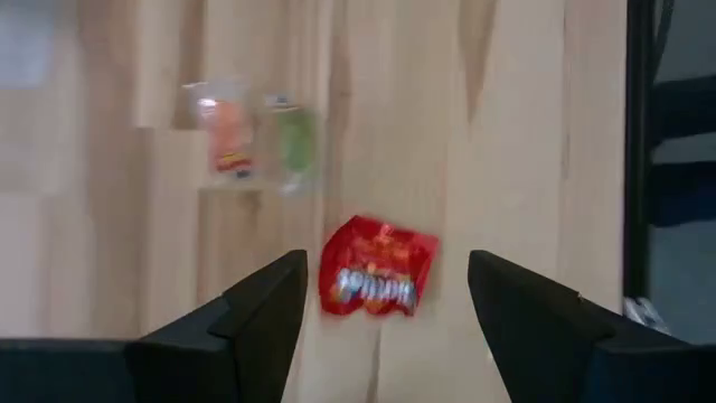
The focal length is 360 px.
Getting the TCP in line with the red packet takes 0 centimeters to the left and 7 centimeters down.
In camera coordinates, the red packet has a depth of 25 centimeters.
